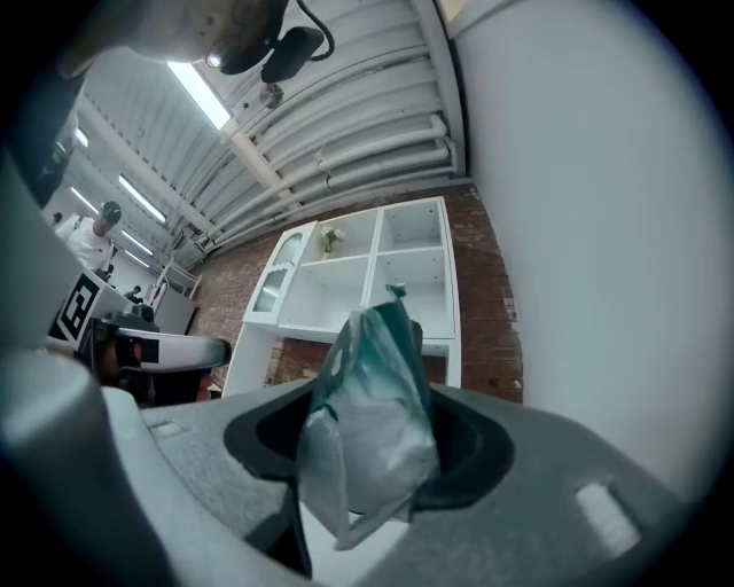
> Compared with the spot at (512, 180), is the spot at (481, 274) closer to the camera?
no
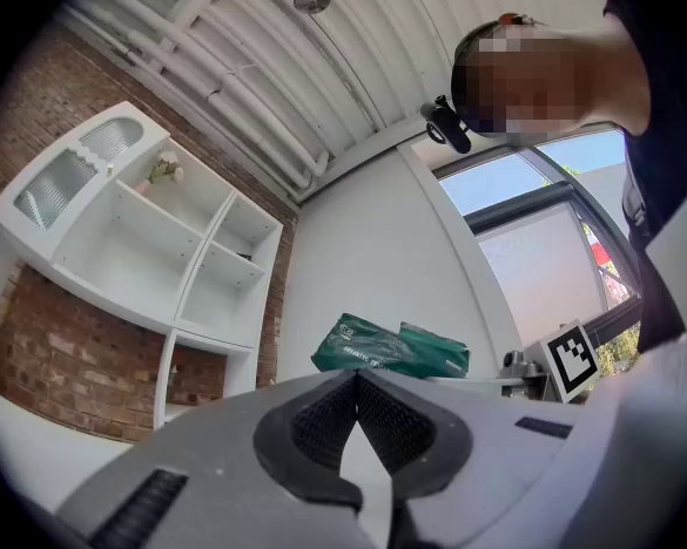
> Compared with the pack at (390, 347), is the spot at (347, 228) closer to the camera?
no
